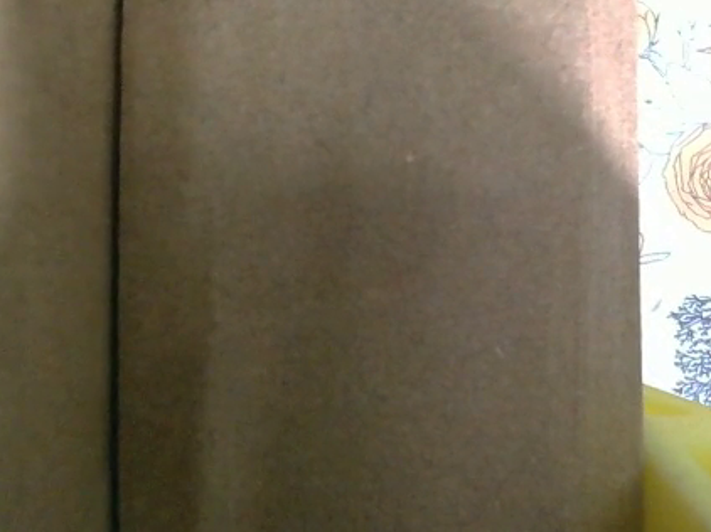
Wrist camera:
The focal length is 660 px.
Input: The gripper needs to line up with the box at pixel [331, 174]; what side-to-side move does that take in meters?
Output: 0.005 m to the left.
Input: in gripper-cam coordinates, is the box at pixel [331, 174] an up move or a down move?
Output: Up.
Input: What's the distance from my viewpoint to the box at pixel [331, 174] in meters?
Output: 0.063 m.
